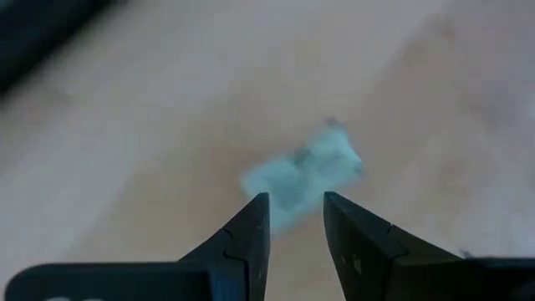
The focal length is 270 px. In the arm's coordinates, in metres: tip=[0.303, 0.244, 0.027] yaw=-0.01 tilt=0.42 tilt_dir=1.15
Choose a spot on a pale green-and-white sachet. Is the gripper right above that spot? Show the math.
Pale green-and-white sachet: at (305, 170)
Spot straight below the gripper: (282, 193)
Offset right in the image: about 0.012 m
Offset up in the image: about 0.011 m
Image right, in the arm's axes = (cos(yaw), sin(yaw)) = (cos(-0.01), sin(-0.01)) = (1.000, -0.010)
Image up, in the arm's axes = (-sin(yaw), cos(yaw)) = (0.010, 1.000)
Move = offset right * image right + offset up * image up = 0.012 * (1.000, -0.010) + 0.011 * (0.010, 1.000) = (0.012, 0.011) m
Goal = tip + move = (0.303, 0.244) + (0.012, 0.011) = (0.315, 0.255) m
Length of the move = sqrt(0.012^2 + 0.011^2) = 0.016 m
Lined up (within 0.02 m)? 0.016 < 0.02, so yes
